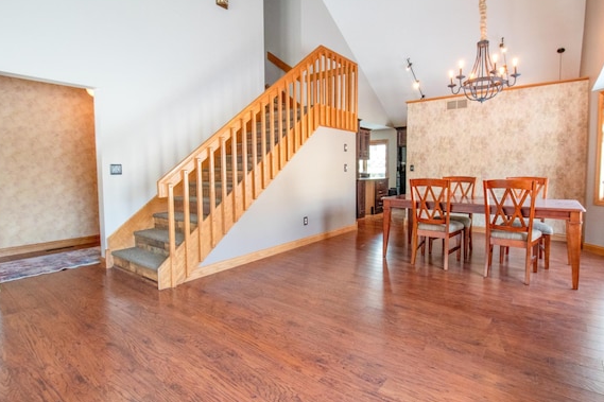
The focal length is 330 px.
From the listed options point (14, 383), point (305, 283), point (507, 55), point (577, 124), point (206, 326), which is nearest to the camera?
point (14, 383)

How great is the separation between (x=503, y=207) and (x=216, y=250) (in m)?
3.02

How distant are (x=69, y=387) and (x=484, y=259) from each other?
4.11 meters

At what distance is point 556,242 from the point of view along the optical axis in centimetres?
495

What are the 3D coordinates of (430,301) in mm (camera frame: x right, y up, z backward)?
(1075, -840, -2792)

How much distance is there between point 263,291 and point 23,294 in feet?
7.05

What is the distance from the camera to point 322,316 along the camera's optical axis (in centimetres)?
255

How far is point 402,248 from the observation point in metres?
4.58

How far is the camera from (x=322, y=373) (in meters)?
1.85

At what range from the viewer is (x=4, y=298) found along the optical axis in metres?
2.99

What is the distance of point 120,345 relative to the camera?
2.18 metres

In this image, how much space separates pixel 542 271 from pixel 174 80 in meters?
4.91

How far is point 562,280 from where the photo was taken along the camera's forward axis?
3.27 metres

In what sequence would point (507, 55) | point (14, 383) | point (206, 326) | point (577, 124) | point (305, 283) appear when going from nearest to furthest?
point (14, 383)
point (206, 326)
point (305, 283)
point (577, 124)
point (507, 55)

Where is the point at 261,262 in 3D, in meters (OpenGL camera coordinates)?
(-0.48, -0.73, -4.01)

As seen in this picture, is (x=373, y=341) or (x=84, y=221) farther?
(x=84, y=221)

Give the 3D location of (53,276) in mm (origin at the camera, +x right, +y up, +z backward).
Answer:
(-2600, -787, -3587)

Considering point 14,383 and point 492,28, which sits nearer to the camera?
point 14,383

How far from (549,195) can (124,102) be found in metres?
6.09

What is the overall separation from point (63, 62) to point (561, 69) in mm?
7304

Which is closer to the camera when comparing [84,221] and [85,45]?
[85,45]

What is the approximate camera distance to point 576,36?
508cm

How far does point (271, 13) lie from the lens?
6856mm
